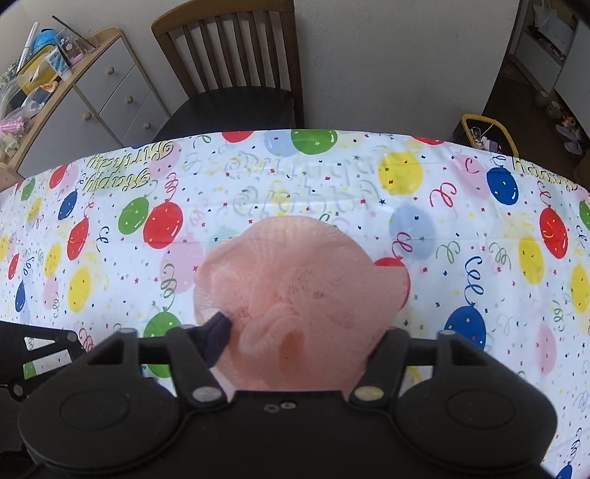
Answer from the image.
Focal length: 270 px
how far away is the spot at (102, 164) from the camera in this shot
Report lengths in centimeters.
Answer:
28.0
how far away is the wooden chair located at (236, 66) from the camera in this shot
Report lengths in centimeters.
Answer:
74.1
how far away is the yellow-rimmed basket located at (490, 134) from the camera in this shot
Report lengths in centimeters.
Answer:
80.1
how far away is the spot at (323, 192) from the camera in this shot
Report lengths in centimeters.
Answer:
21.5
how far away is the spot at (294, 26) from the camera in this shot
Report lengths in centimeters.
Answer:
53.9
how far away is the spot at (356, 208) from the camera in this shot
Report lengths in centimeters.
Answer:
20.6
